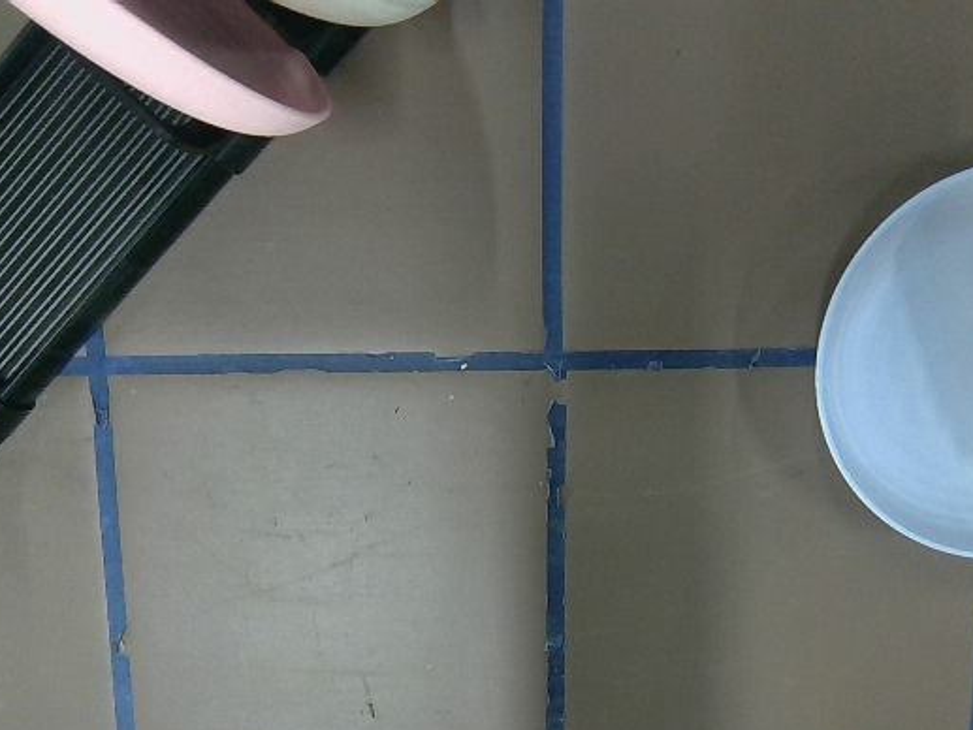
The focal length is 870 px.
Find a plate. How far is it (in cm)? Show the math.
Pixel: (911, 371)
Edge pixels: (940, 184), (955, 554)
Span in pixels = sqrt((955 - 940)^2 + (554 - 184)^2) = 370 px
True span: about 19.0 cm
Depth = focal length * true span / span in pixels = 870 * 19.0 / 370 = 44.7 cm
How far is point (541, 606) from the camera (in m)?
0.485
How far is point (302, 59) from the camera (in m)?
0.400
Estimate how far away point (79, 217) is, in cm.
42.4
